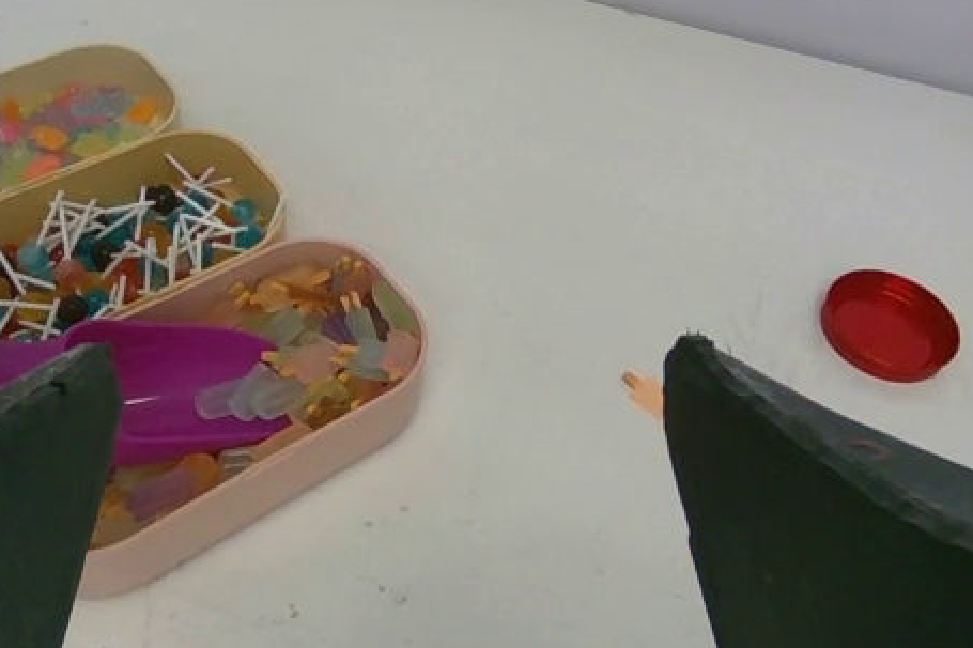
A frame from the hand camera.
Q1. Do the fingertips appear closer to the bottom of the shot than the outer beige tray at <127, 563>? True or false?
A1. false

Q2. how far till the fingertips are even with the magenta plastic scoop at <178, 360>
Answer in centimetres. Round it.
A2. 13

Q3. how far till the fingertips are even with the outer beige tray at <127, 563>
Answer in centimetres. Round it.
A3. 5

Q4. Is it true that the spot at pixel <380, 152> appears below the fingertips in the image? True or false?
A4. false

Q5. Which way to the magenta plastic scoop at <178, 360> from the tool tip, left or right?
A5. left

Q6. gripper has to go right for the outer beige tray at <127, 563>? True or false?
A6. false

